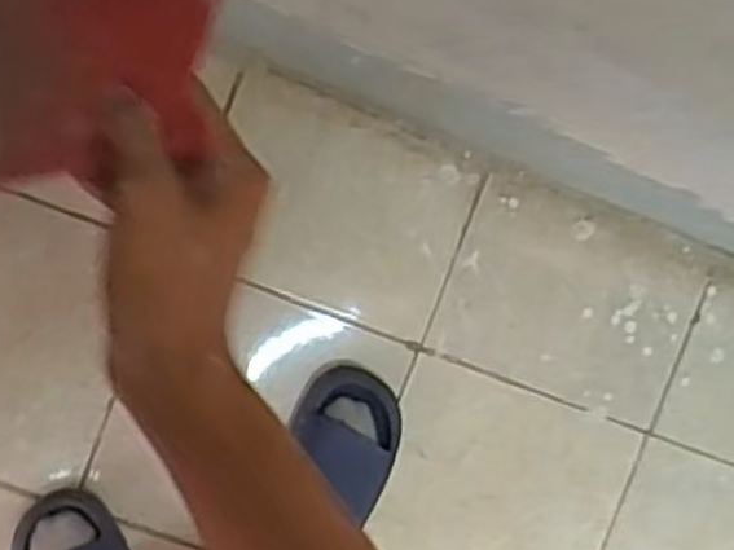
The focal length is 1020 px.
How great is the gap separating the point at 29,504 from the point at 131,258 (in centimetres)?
80.1

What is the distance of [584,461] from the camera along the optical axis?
1230 millimetres

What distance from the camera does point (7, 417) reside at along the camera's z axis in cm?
108.3

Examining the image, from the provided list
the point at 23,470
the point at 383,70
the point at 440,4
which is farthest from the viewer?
the point at 23,470

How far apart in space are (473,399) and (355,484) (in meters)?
0.176

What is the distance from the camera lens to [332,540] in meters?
0.368

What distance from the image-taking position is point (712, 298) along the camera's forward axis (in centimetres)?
124.3

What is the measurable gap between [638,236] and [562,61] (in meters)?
0.614

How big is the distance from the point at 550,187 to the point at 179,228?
0.855 metres

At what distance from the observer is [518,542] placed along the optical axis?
1.225 m

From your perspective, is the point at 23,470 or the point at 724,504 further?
the point at 724,504

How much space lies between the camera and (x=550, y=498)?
1226 mm

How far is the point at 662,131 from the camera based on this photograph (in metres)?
0.726

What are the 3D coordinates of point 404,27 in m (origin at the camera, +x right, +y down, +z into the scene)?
(0.027, -0.179, 0.731)

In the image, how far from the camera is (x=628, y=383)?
48.45 inches

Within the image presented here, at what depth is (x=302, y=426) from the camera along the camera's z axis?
1.115m

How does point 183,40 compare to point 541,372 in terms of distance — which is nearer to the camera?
point 183,40

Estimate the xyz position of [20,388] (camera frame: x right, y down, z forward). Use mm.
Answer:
(-373, 123, 1083)

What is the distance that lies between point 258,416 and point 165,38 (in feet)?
0.546

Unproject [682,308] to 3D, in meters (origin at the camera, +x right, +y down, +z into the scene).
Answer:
(0.379, 0.040, 1.242)

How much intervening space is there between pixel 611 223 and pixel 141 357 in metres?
0.915

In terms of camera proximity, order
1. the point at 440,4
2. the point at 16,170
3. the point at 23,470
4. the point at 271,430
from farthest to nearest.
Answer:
the point at 23,470
the point at 440,4
the point at 16,170
the point at 271,430

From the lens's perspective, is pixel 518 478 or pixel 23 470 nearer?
pixel 23 470
